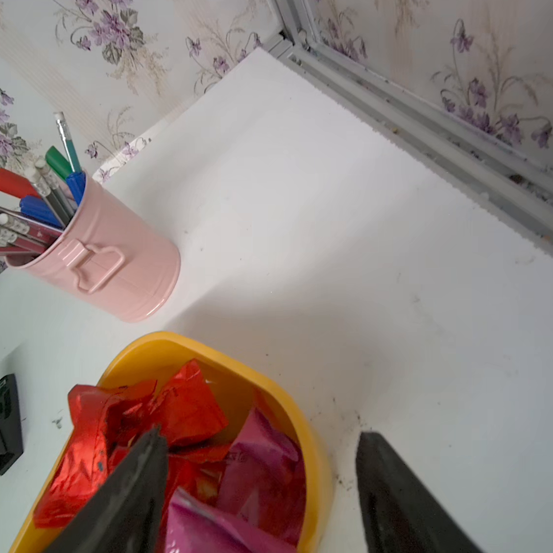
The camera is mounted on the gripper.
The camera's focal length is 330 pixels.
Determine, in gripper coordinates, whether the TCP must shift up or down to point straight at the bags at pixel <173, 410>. Go down.
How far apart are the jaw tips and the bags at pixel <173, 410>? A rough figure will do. I estimate 5 in.
